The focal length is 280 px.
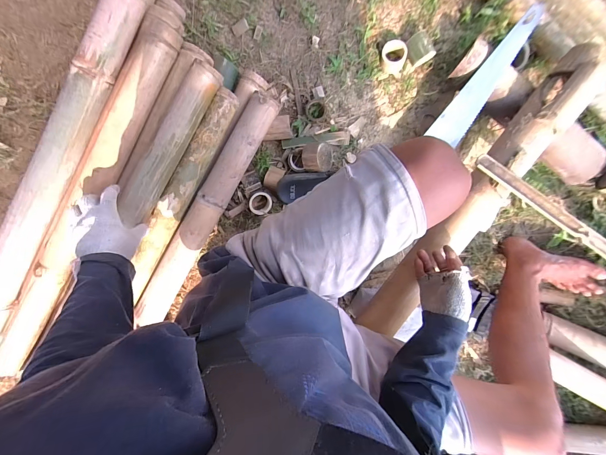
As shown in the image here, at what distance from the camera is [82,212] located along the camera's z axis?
51.4 cm

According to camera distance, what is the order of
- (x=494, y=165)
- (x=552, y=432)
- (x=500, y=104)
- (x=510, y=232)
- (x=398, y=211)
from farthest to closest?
(x=510, y=232)
(x=500, y=104)
(x=494, y=165)
(x=552, y=432)
(x=398, y=211)

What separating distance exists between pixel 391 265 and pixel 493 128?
17.78 inches

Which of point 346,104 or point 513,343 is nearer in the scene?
point 513,343

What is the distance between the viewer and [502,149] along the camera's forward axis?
62.9 centimetres

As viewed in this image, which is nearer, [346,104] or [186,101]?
[186,101]

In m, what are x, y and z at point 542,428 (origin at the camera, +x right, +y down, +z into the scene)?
(0.388, 0.324, 0.457)

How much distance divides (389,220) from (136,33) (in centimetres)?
62.7

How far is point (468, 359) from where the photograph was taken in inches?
32.27

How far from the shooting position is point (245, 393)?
161 mm

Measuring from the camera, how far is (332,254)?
15.70 inches

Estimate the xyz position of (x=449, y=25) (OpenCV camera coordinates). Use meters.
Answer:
(0.394, -0.541, 0.758)

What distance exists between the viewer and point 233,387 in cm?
16.2

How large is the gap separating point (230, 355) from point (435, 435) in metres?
0.390

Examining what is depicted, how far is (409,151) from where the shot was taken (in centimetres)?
33.5

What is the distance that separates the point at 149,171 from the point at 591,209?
1.137 meters

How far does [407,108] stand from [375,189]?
53.7 cm

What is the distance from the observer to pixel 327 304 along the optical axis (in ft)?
1.292

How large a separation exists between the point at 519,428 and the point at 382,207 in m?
0.453

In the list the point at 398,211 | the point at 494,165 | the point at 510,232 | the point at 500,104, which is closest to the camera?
the point at 398,211

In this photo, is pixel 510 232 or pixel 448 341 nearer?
pixel 448 341

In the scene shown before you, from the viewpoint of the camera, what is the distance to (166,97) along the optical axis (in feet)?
2.026

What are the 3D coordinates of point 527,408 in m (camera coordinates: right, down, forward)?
(0.390, 0.315, 0.491)
